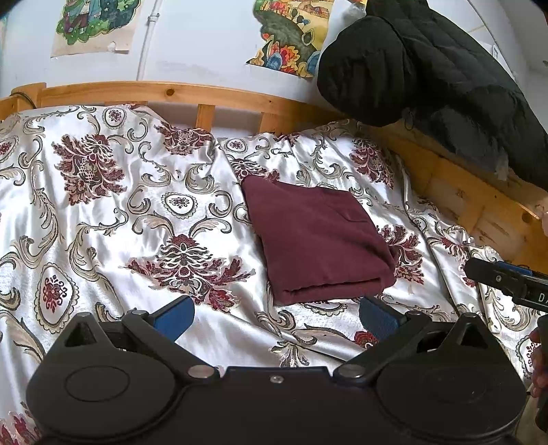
please estimate depth for the spot at x=60, y=234
Tell me briefly.
The depth of the spot at x=60, y=234 is 24.4 centimetres.

please estimate depth for the spot at x=409, y=250
Tell me briefly.
The depth of the spot at x=409, y=250 is 42.8 centimetres.

please estimate depth for the spot at x=91, y=232
Tell me briefly.
The depth of the spot at x=91, y=232 is 27.3 centimetres.

please estimate depth for the spot at x=133, y=136
Tell me briefly.
The depth of the spot at x=133, y=136 is 48.1 centimetres.

